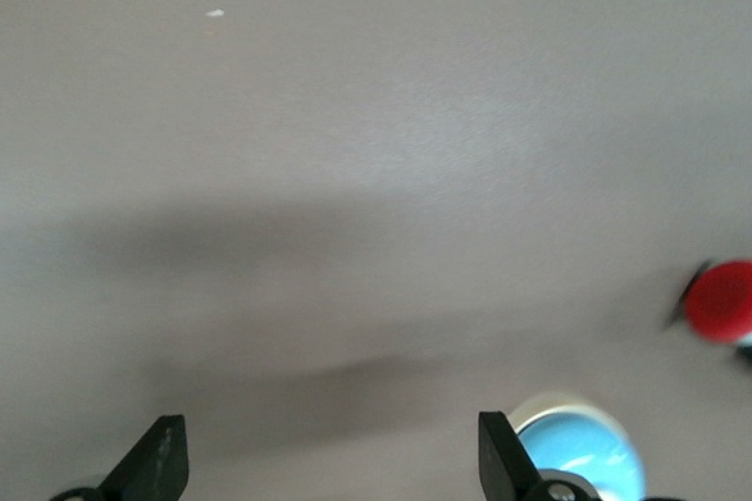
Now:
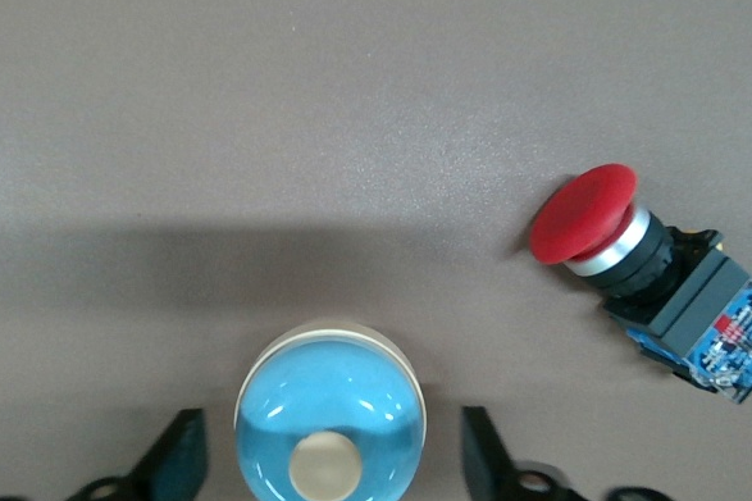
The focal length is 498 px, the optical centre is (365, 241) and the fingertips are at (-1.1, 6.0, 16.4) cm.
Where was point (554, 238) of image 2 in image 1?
[719, 322]
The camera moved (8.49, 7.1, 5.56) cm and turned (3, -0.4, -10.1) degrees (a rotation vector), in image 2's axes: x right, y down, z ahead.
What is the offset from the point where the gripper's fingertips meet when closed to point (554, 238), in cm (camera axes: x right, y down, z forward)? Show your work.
Match in image 1: (719, 322)
Lens distortion: small
Without the rotation = (719, 322) rotated by (-3, 0.4, 10.1) degrees = (707, 412)
Disparity in y = 412 - 238 = 174 px
Pixels from centre = 412 - 241 = 171 px
Depth = (focal length * move down - pixels from centre * move ahead) / disparity = (498 * 7.1 - 171 * 5.56) / 174 = (3535.8 - 950.76) / 174 = 2585.04 / 174 = 14.9 cm
Right of the camera = (x - centre x) * depth / focal length = (554 - 365) * 14.9 / 498 = 5.7 cm
Down from the camera = (y - centre y) * depth / focal length = (238 - 241) * 14.9 / 498 = -0.1 cm
From the fingertips = (right, down, depth) - fingertips = (5.7, -0.1, 14.9) - (-1.1, 6.0, 16.4) = (6.8, -6.1, -1.5) cm
Between the fingers? no
